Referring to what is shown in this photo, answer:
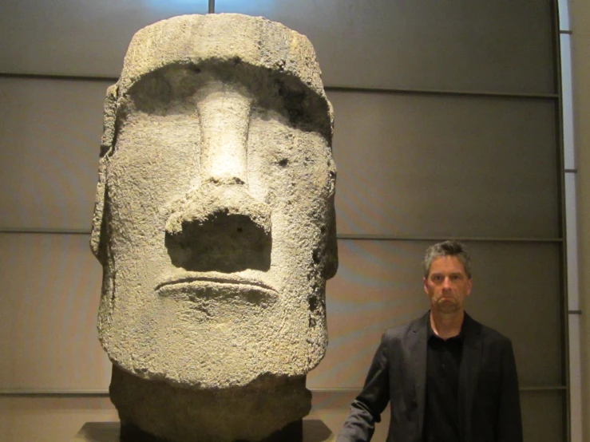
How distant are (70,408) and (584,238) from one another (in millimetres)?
2284

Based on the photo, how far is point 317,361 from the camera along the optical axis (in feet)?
5.73

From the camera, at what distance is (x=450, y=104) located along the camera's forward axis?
10.1ft

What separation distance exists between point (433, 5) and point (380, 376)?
185 centimetres

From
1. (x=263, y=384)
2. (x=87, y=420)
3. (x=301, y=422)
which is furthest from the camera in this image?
(x=87, y=420)

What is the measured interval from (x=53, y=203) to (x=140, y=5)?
92cm

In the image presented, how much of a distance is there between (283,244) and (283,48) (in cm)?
58

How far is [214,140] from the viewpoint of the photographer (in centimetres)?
180

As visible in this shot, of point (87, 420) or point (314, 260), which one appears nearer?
point (314, 260)

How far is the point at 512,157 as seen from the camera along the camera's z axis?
3.11m

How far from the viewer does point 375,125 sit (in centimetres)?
301

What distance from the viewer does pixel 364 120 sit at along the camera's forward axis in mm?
3002

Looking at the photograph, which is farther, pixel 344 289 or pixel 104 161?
pixel 344 289

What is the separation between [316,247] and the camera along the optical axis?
1858 mm

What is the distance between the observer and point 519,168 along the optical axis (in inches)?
122

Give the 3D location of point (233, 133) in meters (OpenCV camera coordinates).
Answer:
(-0.16, -0.23, 1.82)

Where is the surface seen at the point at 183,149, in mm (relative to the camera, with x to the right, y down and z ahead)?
(-300, -192, 1845)

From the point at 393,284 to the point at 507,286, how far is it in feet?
1.72

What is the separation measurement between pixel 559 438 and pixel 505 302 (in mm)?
642

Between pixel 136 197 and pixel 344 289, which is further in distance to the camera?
pixel 344 289

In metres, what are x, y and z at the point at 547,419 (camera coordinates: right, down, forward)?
(1.11, 0.87, 3.03)

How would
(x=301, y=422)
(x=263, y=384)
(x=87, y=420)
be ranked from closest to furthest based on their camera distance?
(x=263, y=384) → (x=301, y=422) → (x=87, y=420)

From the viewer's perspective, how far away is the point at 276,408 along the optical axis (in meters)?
1.79
